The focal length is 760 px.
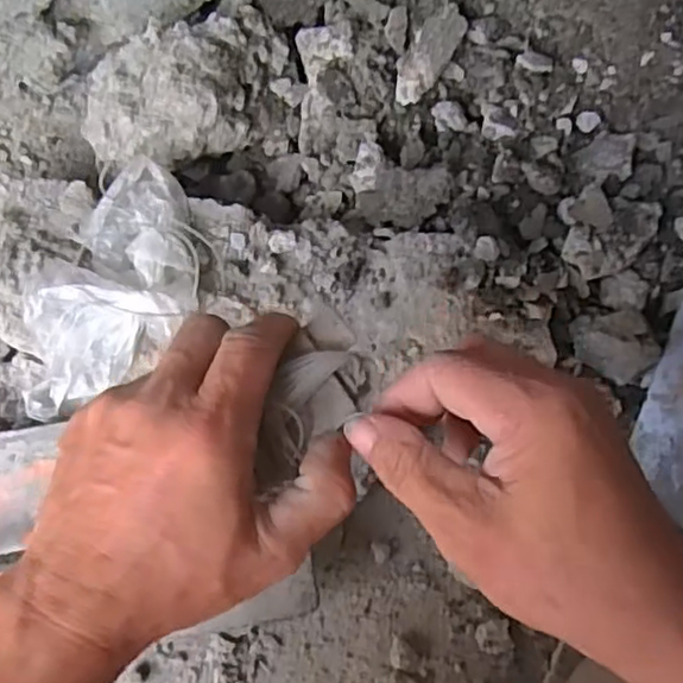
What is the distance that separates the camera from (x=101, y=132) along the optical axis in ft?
1.749

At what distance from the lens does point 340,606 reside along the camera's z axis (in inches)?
21.83

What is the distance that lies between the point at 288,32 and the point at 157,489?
41.6 centimetres

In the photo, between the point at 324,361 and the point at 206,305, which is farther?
the point at 206,305

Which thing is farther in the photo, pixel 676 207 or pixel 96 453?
pixel 676 207

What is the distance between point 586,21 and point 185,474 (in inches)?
19.29

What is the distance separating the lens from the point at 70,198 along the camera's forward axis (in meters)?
0.526

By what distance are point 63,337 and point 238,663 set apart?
25.9 cm

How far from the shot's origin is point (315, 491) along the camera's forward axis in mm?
290

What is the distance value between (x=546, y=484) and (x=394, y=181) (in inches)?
12.17

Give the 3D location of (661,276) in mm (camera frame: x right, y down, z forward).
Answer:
(235, -48, 556)

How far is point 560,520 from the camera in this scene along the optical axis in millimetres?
246

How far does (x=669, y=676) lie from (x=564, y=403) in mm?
91

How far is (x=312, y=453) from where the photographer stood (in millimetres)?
301

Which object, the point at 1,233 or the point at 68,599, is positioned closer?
the point at 68,599

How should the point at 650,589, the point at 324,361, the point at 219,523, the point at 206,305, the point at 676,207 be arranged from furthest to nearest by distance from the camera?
the point at 676,207, the point at 206,305, the point at 324,361, the point at 219,523, the point at 650,589

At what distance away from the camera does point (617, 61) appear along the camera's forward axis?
571 mm

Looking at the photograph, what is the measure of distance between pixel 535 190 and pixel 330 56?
179mm

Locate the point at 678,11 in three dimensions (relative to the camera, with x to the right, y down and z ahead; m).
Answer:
(0.257, -0.252, 0.574)

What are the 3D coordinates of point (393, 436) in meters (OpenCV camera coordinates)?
(0.019, 0.035, 0.281)

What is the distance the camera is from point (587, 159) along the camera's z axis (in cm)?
55.1

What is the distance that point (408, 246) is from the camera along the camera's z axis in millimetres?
513

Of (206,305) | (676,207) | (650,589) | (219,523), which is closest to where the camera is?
(650,589)
